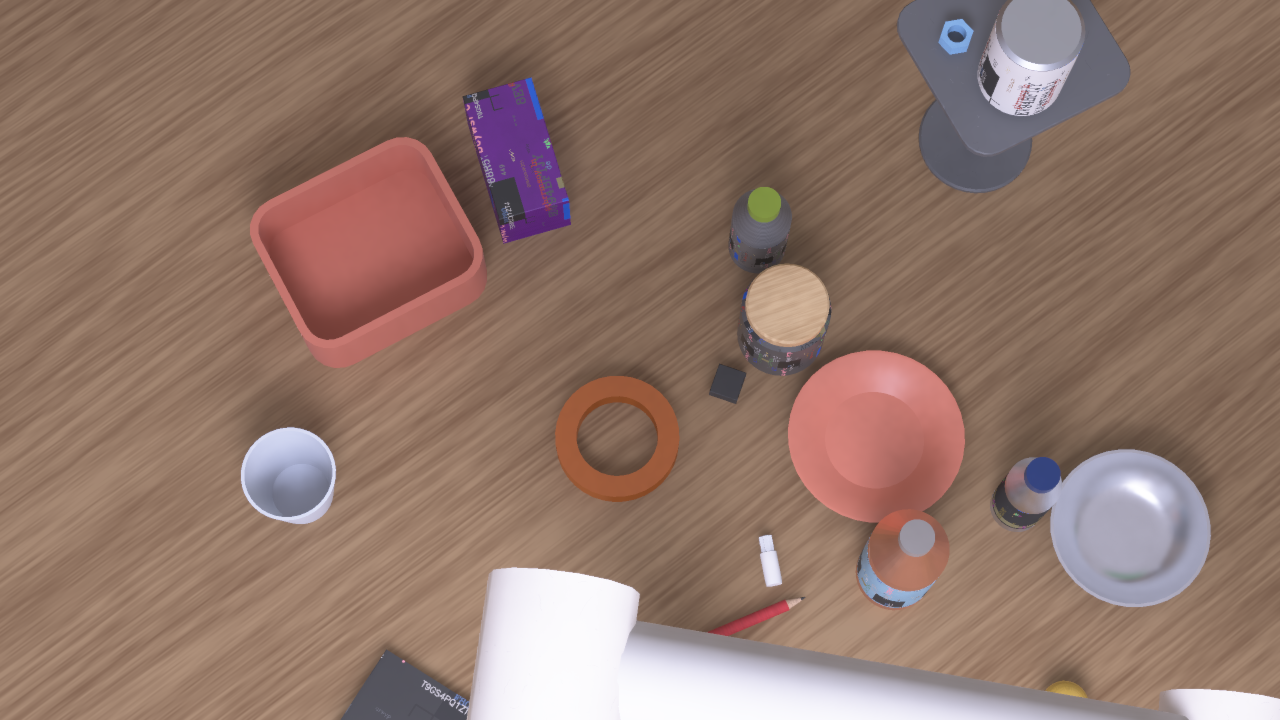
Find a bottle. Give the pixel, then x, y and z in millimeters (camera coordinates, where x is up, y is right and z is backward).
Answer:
(1026, 493), at (-117, 340, -1978)

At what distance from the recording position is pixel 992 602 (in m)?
2.073

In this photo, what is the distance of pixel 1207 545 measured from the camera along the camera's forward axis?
2049 millimetres

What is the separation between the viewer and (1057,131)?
2.193m

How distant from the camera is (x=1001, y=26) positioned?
185.3 cm

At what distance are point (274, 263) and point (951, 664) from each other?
74.1 cm

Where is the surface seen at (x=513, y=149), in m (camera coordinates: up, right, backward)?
(0.197, -0.119, -2.108)

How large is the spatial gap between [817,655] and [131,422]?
2.960ft

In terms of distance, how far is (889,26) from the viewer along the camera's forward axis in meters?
2.221

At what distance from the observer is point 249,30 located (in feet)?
7.273

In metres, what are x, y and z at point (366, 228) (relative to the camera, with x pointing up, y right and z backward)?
(0.126, -0.263, -2.161)

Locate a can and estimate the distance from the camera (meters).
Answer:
[1030, 54], 1.847 meters

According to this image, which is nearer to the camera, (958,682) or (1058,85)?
(958,682)

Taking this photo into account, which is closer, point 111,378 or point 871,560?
point 871,560

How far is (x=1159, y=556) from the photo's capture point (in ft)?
6.824

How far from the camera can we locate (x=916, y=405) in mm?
2114

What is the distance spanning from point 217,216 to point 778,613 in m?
0.658

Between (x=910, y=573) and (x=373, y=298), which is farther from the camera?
(x=373, y=298)

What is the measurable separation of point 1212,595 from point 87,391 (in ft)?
3.500
